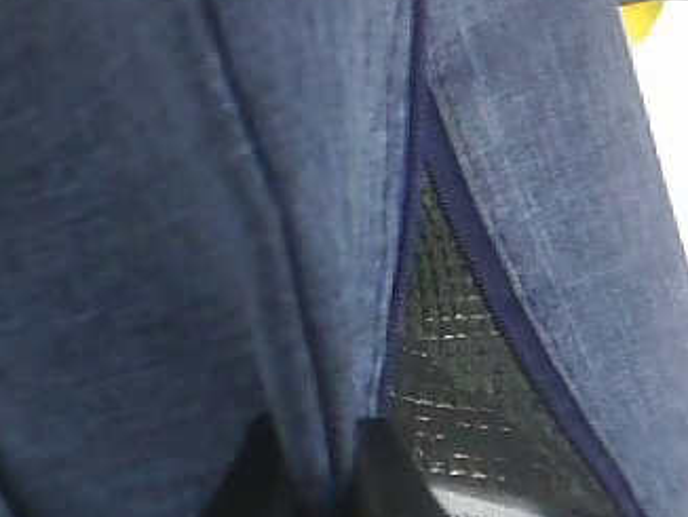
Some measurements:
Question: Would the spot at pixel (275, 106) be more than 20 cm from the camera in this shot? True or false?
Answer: false

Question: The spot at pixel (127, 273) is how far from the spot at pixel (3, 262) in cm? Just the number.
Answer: 1.6

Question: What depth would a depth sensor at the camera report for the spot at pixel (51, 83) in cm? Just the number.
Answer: 10.4

